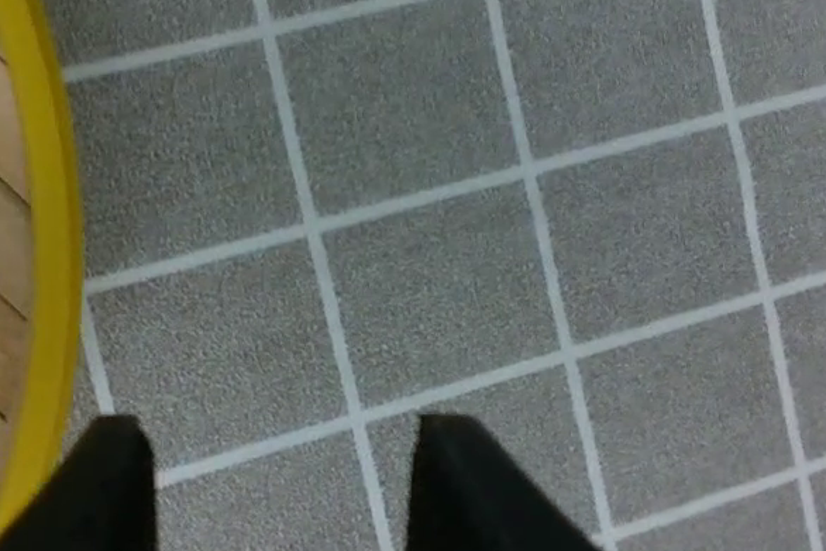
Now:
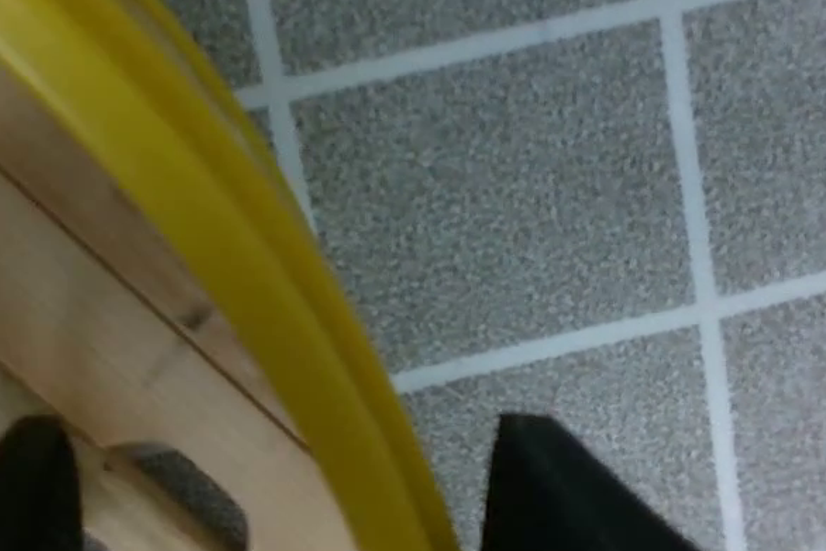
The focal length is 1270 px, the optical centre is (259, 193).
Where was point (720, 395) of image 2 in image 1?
[284, 83]
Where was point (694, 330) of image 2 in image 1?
[261, 37]
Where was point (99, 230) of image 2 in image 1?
out of view
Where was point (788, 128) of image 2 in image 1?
out of view
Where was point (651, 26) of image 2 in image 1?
out of view
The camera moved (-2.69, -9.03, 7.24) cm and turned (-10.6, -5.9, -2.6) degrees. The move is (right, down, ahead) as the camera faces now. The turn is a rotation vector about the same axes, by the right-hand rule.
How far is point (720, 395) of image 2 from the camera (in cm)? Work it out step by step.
Match in image 1: (284, 83)
Lens distortion: small
Without the rotation = (284, 83) rotated by (10.6, 5.9, 2.6) degrees = (430, -158)
Parallax in y = -158 − 395 = -553 px
Pixels from centre = -158 − 193 = -351 px
Depth = (focal length × move down − pixels from centre × move ahead) ÷ parallax = (1270 × (-9.03) − (-351) × 7.24) ÷ (-553) = (-11468.1 − (-2541.24)) ÷ (-553) = -8926.86 ÷ (-553) = 16.1 cm
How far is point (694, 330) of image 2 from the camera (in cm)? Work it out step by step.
Match in image 1: (261, 37)
Lens distortion: small
Without the rotation = (261, 37) rotated by (10.6, 5.9, 2.6) degrees = (408, -208)
Parallax in y = -208 − 330 = -538 px
Pixels from centre = -208 − 193 = -401 px
Depth = (focal length × move down − pixels from centre × move ahead) ÷ parallax = (1270 × (-9.03) − (-401) × 7.24) ÷ (-538) = (-11468.1 − (-2903.24)) ÷ (-538) = -8564.86 ÷ (-538) = 15.9 cm
